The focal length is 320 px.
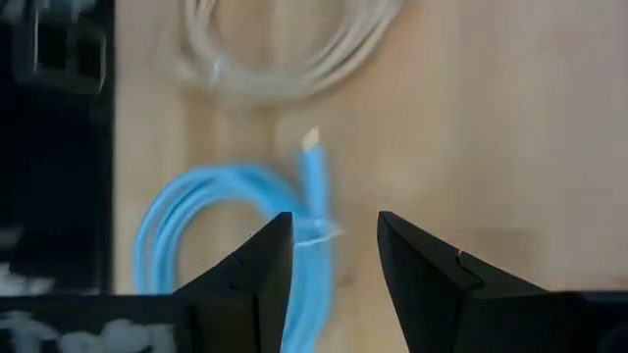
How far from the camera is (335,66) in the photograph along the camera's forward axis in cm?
17.7

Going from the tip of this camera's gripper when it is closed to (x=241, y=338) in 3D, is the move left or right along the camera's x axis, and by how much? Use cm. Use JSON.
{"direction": "left", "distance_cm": 2.2}

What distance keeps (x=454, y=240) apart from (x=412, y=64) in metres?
0.10

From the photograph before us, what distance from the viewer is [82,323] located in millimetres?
33

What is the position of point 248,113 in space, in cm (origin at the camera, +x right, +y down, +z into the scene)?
(-4.1, -4.0, 20.8)

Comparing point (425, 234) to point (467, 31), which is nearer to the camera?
point (425, 234)

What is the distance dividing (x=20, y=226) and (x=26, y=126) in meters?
0.09

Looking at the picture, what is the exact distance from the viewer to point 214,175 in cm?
20.9

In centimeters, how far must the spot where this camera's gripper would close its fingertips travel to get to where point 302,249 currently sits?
8.2

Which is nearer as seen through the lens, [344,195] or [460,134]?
[460,134]

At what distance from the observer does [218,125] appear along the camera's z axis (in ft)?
0.71

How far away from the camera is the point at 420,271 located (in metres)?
0.08

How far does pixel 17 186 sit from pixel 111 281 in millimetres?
119

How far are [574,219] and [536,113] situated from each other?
2.06 inches

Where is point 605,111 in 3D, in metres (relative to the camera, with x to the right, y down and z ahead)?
(0.133, -0.028, 0.143)

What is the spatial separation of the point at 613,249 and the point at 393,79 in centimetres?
12.9

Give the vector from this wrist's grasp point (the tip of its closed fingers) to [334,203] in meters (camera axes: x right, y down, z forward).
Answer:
(0.002, -0.001, 0.078)

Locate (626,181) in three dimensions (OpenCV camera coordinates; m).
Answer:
(0.139, 0.003, 0.140)

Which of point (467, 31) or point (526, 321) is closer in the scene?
point (526, 321)

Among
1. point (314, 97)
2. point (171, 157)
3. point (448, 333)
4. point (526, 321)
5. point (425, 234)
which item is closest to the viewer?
point (526, 321)

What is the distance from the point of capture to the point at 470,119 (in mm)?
162

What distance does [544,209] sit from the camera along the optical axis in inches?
5.92

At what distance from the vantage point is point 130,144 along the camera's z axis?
0.807 ft

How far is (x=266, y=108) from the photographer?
20.3 centimetres

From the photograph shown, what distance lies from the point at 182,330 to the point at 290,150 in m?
0.17

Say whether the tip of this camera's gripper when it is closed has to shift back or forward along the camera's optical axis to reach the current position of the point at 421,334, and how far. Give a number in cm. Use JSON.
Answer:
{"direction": "back", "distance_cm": 3.2}

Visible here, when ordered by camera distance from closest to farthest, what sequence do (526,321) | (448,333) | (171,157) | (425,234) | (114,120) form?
(526,321)
(448,333)
(425,234)
(171,157)
(114,120)
